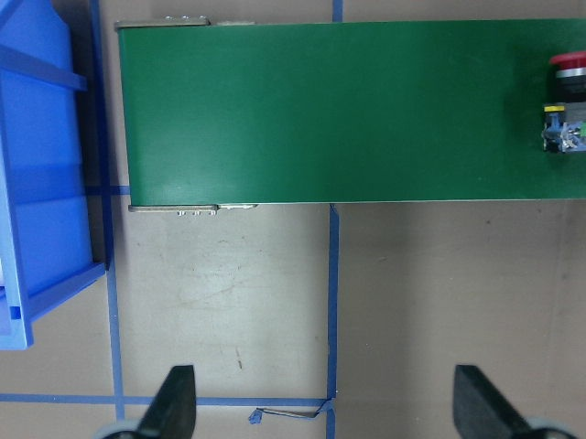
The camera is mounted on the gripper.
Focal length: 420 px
(1) Of the two, the spot at pixel (319,217) and the spot at pixel (288,155), which one is farther back?
Solution: the spot at pixel (319,217)
(2) Find the real distance, not the image one, between the spot at pixel (319,217) and the spot at pixel (301,134). [m]
Solution: roughly 0.107 meters
(3) In this picture, how far from the camera is the spot at pixel (17,394) (m)?
Solution: roughly 0.483 meters
(4) How far does the camera sit from the spot at pixel (301,134) (m)?
Solution: roughly 0.368 meters
(5) What's the depth of the spot at pixel (487,150) in this frame (m)?
Solution: roughly 0.368 meters
(6) Depth estimate for the spot at pixel (511,401), please. [m]
Solution: roughly 0.475 meters
